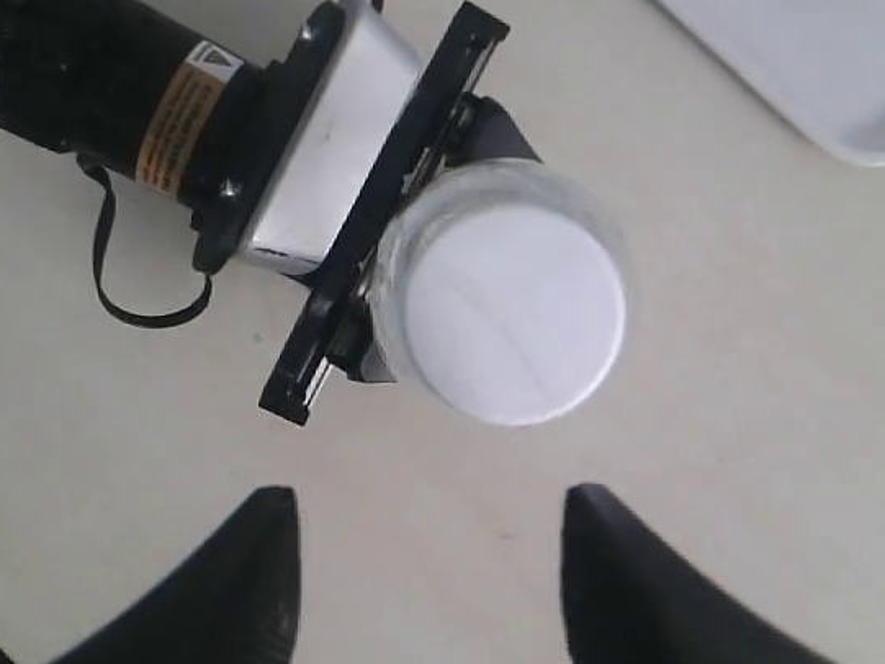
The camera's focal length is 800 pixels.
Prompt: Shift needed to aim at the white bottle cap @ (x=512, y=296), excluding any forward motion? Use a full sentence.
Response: The in-plane displacement between the gripper axis and the white bottle cap @ (x=512, y=296) amounts to 1.5 cm to the right and 2.6 cm up.

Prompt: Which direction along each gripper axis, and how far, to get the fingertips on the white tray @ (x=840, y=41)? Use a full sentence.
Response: From the current fingertip position, the white tray @ (x=840, y=41) is reached by moving 19.5 cm to the right, 6.3 cm up and 29.8 cm forward.

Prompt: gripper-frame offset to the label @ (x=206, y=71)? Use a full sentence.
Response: To bring the fingertips to the label @ (x=206, y=71), the gripper must move 7.5 cm to the left, 5.7 cm up and 19.2 cm forward.

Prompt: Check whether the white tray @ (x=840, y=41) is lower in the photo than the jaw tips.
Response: No.

